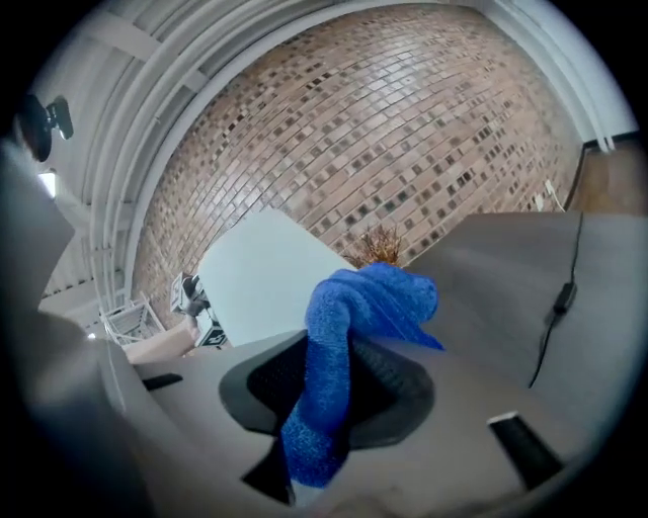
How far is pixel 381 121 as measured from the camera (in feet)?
1.889

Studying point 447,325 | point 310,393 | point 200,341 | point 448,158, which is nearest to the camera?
point 310,393

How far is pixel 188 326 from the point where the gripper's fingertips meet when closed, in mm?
275

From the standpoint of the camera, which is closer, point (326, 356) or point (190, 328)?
point (326, 356)

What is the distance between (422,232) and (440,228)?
104 mm

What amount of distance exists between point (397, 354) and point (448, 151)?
0.956 meters

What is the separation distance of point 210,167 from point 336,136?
2.632 feet

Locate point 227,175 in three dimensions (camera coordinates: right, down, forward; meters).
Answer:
(-0.576, -0.477, 0.751)

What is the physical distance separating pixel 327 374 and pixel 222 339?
25.2 centimetres

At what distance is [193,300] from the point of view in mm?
204

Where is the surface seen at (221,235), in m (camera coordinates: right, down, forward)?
(-0.642, -0.129, 0.836)

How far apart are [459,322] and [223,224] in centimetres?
111.7

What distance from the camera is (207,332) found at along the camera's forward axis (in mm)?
196

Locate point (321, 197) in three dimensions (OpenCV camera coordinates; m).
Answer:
(-0.015, -0.279, 0.703)

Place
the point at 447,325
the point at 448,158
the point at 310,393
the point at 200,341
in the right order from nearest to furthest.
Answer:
the point at 310,393 < the point at 200,341 < the point at 447,325 < the point at 448,158

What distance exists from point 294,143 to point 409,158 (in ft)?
1.880

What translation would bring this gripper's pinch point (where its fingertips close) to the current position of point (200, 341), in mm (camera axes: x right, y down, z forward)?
(-204, 93, 90)

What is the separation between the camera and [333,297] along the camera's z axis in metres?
0.106

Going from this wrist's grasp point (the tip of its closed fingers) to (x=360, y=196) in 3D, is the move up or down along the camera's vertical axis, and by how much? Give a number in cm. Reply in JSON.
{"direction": "up", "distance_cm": 33.0}

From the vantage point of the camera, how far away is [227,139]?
0.703 metres

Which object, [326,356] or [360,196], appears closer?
[326,356]

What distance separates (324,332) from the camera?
0.096m

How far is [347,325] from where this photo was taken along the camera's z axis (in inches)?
3.92

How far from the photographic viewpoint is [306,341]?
96 mm

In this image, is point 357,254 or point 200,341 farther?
point 357,254

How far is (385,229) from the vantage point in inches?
27.10

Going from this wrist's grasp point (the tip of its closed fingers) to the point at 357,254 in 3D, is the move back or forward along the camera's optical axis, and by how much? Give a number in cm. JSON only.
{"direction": "forward", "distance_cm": 62.7}
